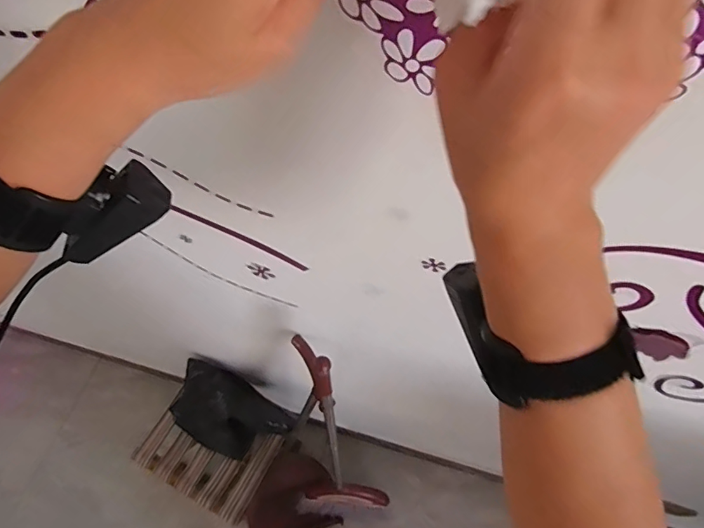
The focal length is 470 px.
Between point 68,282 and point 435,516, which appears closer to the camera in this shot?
point 435,516

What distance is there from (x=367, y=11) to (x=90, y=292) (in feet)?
4.786

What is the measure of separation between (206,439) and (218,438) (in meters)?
0.031

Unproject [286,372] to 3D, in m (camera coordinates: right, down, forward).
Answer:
(-0.152, 0.250, 1.071)

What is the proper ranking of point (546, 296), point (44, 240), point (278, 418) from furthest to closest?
point (278, 418) > point (44, 240) > point (546, 296)

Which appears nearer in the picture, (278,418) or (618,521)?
(618,521)

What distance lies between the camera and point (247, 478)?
1.079 meters

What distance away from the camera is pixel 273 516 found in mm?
1231

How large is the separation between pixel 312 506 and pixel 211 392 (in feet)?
1.403

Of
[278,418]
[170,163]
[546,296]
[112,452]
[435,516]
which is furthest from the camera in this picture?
[112,452]

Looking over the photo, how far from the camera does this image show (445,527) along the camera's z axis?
123.0cm

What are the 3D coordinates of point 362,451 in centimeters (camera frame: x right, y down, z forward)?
(2.8, 54.0, 134.6)

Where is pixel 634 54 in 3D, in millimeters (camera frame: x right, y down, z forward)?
(82, -61, 140)

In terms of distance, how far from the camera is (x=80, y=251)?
0.276 meters

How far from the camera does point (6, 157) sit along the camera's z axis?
7.74 inches

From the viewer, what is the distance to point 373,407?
1182 millimetres

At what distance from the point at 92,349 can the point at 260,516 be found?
29.51 inches

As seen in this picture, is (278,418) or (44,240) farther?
(278,418)

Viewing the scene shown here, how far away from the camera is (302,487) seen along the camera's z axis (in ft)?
4.099

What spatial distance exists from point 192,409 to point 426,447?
0.602 m

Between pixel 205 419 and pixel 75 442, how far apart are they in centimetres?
61.7

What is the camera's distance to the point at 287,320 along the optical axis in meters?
0.769

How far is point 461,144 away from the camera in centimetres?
18.8
